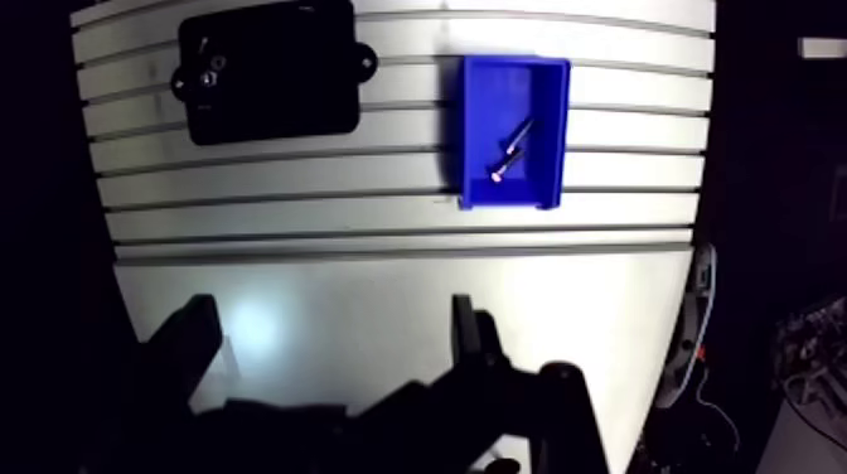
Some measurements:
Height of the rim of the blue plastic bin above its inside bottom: 73 millimetres
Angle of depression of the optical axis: 68 deg
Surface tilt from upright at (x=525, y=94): 88 deg
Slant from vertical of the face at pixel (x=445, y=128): 90 deg
